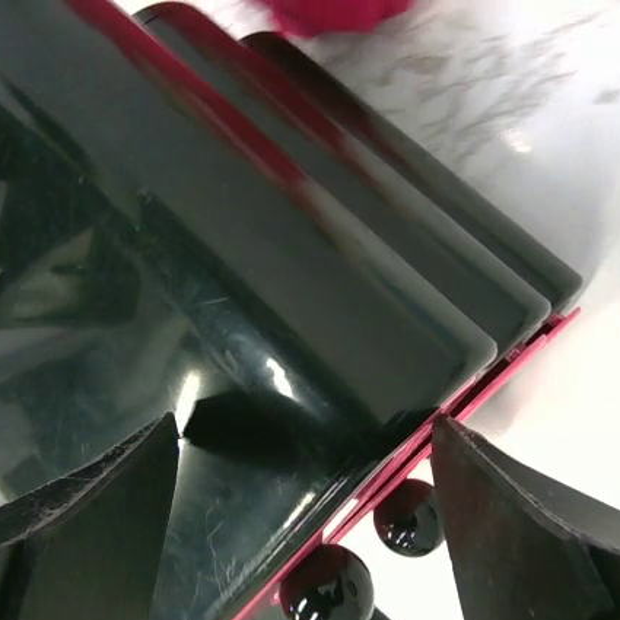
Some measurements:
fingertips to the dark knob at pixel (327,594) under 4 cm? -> No
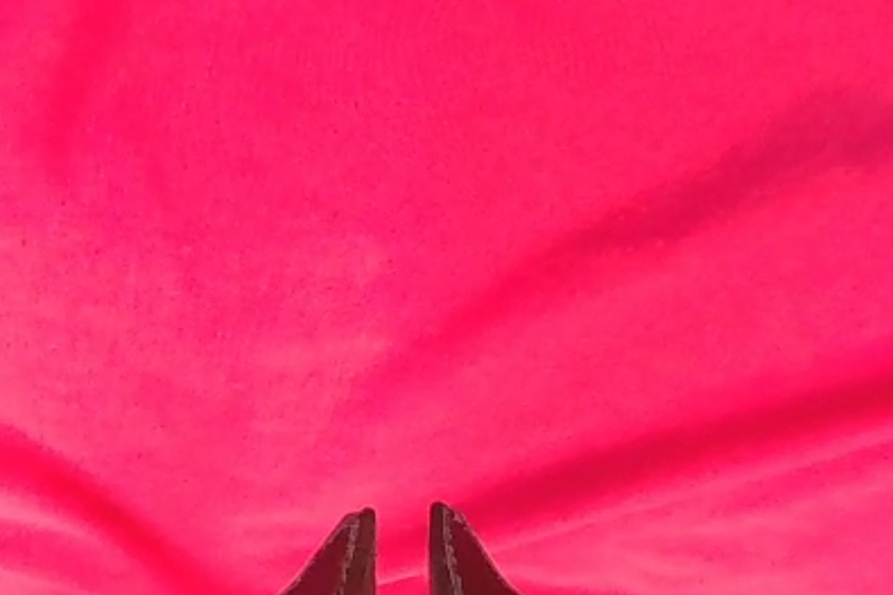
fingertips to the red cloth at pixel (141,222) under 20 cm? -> Yes
